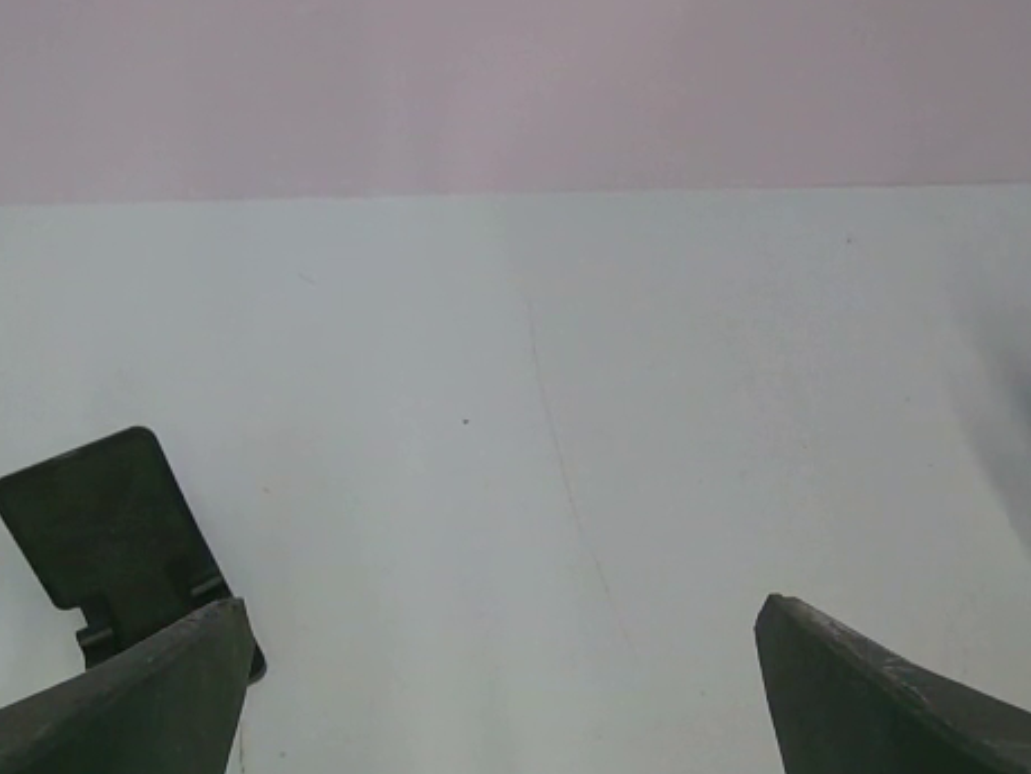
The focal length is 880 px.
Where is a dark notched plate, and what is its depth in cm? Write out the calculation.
Pixel: (99, 521)
Edges: (39, 576), (184, 501)
Apparent size = √((184 − 39)² + (576 − 501)²) = 163 px
Physical size ≈ 6.7 cm
Depth = focal length × physical size / apparent size = 880 × 6.7 / 163 = 36.2 cm
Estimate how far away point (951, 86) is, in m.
0.60
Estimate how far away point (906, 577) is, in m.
0.51
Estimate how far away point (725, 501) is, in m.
0.52
